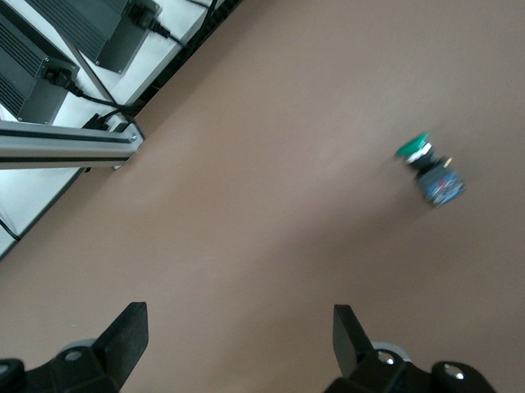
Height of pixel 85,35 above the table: 0.059 meters
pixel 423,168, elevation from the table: 0.024 meters
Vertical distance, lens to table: 0.420 meters
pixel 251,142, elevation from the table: 0.000 meters
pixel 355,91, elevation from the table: 0.000 meters
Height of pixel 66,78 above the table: 0.031 meters
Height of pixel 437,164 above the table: 0.024 meters
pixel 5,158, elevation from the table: 0.202 meters
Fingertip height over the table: 0.275 meters
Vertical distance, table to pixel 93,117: 0.019 meters
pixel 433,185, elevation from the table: 0.028 meters
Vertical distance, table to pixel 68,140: 0.128 meters
